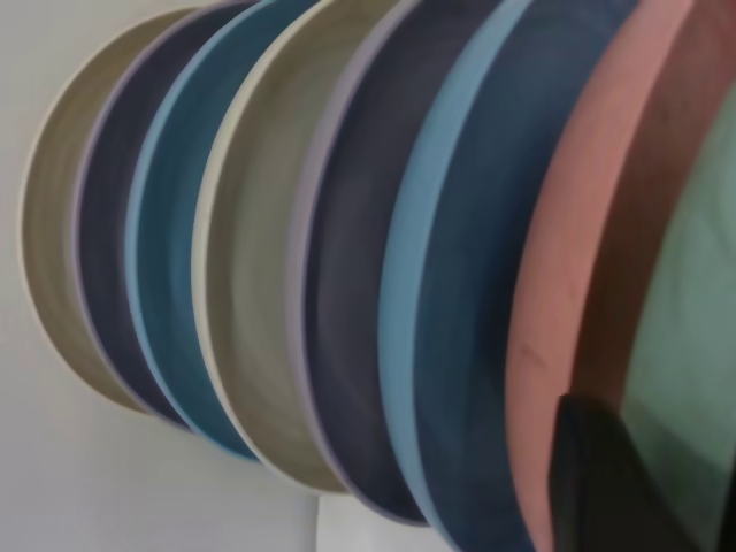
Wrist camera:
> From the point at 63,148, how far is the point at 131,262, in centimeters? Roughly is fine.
7 cm.
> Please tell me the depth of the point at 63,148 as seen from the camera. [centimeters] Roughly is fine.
28 cm.
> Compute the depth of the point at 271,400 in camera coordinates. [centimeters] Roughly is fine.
23 cm.
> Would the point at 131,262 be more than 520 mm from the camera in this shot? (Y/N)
N.
